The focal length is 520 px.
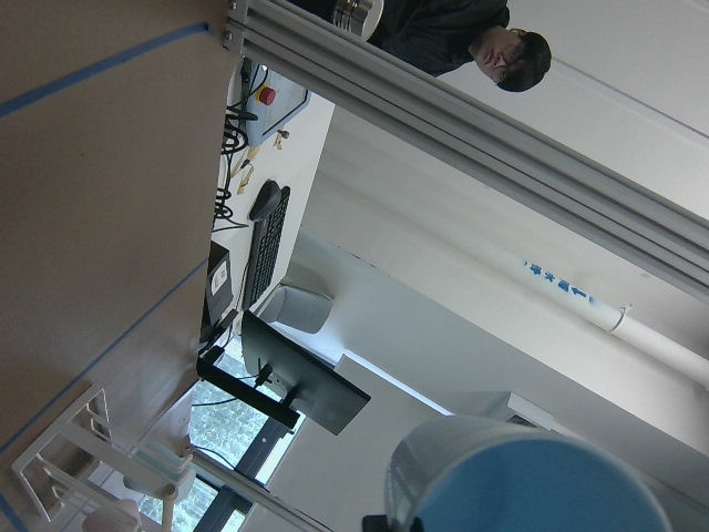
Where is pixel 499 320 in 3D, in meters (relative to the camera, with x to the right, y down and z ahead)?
(0.683, 0.246, 2.446)

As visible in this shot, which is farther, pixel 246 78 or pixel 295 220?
pixel 295 220

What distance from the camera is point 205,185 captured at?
2.210 ft

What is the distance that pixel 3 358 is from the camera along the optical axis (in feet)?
1.570

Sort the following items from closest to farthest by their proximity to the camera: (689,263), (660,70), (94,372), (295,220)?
1. (689,263)
2. (94,372)
3. (295,220)
4. (660,70)

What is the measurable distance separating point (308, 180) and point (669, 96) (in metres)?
1.618

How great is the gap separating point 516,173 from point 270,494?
1.172 m

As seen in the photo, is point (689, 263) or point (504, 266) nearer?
point (689, 263)

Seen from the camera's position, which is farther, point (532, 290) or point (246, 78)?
point (532, 290)

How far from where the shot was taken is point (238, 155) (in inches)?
37.88

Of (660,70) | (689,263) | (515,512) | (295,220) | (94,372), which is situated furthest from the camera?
(660,70)

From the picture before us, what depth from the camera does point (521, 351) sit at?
7.822 ft

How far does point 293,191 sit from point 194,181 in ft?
2.541

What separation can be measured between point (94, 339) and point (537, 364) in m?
2.141

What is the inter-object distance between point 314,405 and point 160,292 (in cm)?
65.4

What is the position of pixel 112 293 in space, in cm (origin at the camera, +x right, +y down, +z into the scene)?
(-28.3, 2.8, 60.2)

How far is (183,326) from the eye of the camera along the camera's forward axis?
0.871 meters

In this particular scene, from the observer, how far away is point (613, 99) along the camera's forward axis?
2.195m

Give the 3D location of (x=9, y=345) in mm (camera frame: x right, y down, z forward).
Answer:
(-321, 71, 476)

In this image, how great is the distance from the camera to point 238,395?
124.4 centimetres

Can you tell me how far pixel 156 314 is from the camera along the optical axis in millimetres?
744

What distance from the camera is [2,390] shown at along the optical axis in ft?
1.651

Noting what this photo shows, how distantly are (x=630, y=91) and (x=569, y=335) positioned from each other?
1.124 meters
